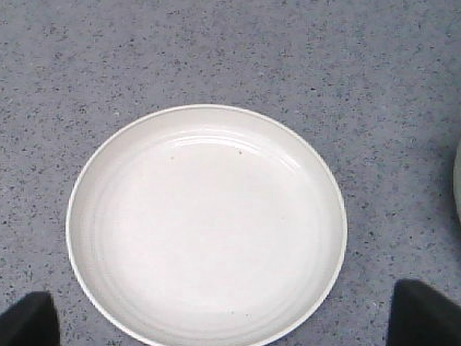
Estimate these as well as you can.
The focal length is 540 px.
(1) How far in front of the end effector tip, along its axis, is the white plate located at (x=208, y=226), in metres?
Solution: 0.259 metres
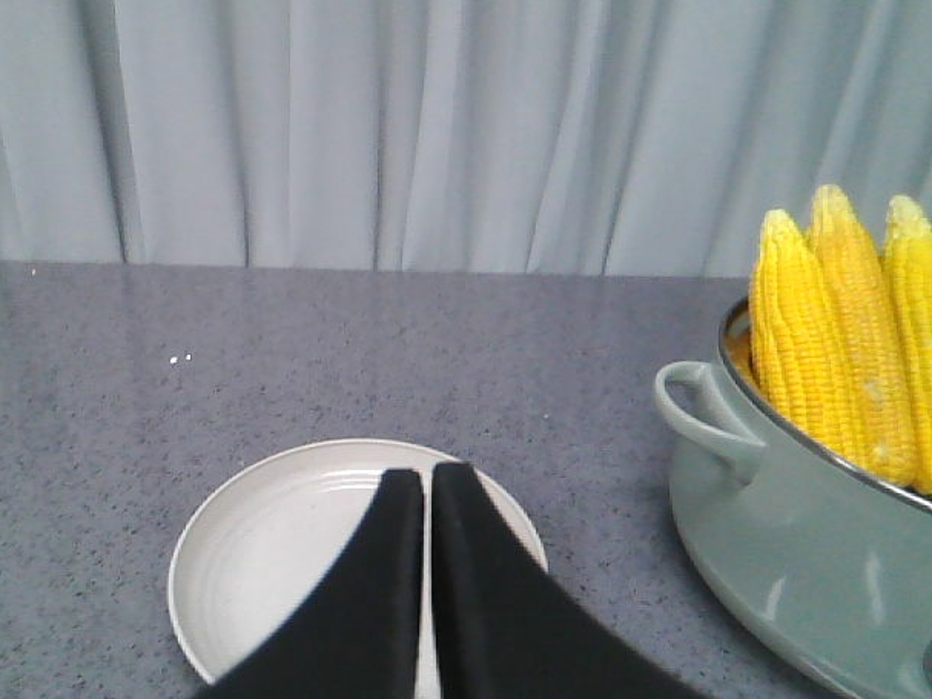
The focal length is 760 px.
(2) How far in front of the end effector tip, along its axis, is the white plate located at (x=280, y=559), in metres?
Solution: 0.248 metres
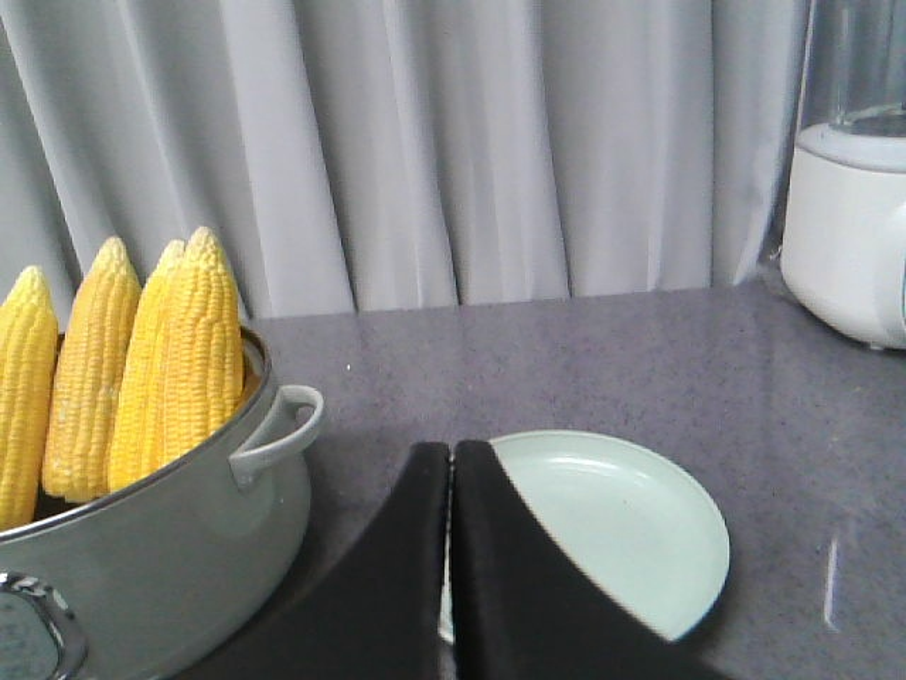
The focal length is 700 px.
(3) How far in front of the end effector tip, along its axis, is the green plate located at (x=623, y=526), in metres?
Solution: 0.268 metres
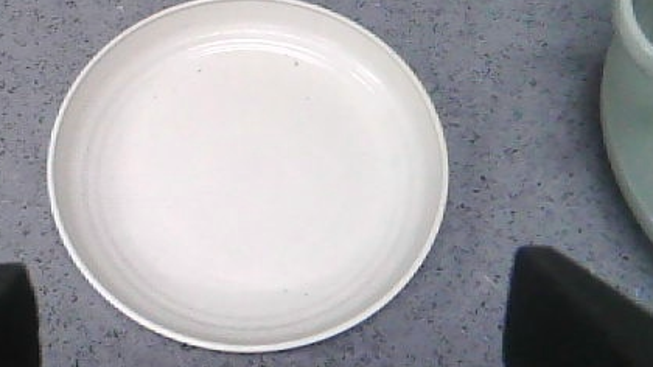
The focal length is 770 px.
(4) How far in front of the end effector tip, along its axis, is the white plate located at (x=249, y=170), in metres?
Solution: 0.258 metres
